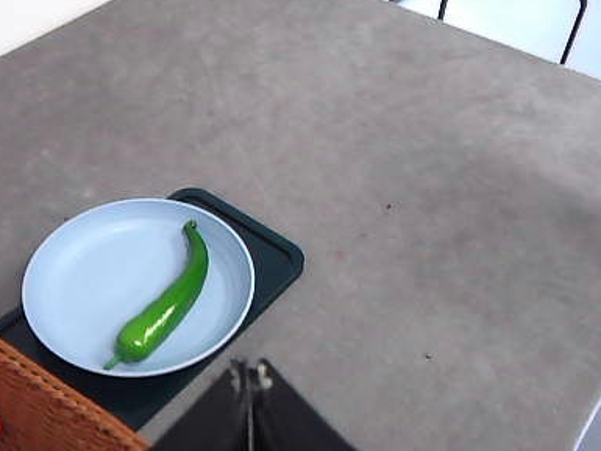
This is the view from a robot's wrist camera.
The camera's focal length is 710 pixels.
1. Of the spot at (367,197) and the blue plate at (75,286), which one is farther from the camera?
spot at (367,197)
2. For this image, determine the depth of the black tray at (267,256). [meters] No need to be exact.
0.67
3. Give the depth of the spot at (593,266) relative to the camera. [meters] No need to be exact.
0.71
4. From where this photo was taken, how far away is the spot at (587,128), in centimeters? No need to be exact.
86
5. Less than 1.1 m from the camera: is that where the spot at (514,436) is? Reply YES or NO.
YES.
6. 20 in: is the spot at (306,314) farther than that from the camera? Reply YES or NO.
YES.
